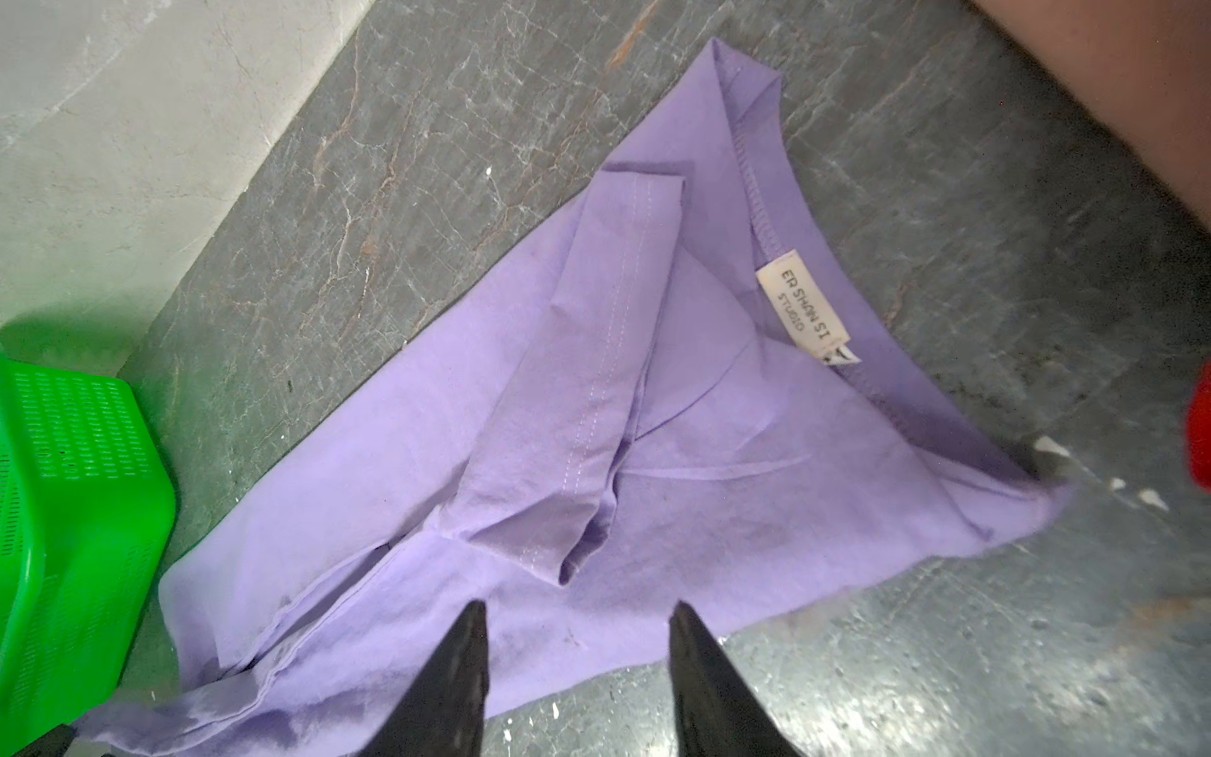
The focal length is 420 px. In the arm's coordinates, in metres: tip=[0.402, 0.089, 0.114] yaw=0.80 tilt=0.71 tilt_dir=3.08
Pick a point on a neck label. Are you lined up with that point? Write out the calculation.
Neck label: pixel (803, 308)
Spot straight below the gripper: (685, 518)
Offset right in the image ≈ 0.046 m
Offset up in the image ≈ 0.080 m
Image right, in the arm's axes = (cos(yaw), sin(yaw)) = (cos(0.80), sin(0.80)) = (0.697, 0.717)
Image up, in the arm's axes = (-sin(yaw), cos(yaw)) = (-0.717, 0.697)
Move = offset right × image right + offset up × image up = 0.046 × (0.697, 0.717) + 0.080 × (-0.717, 0.697) = (-0.025, 0.089) m
Target = tip + move = (0.402, 0.089) + (-0.025, 0.089) = (0.377, 0.178) m
Distance to move = √((-0.025)² + 0.089²) = 0.092 m
Lined up (within 0.02 m)? 0.092 ≥ 0.02, so no
